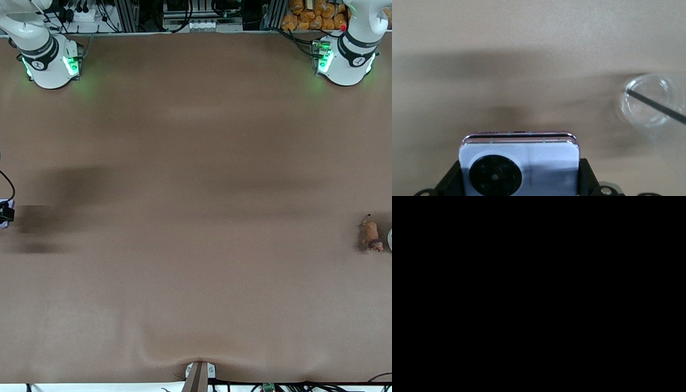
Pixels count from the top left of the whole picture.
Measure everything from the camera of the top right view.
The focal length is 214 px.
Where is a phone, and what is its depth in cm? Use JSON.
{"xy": [519, 170], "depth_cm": 12.6}
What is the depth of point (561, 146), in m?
0.12
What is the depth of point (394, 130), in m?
0.23
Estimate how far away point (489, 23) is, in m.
0.21
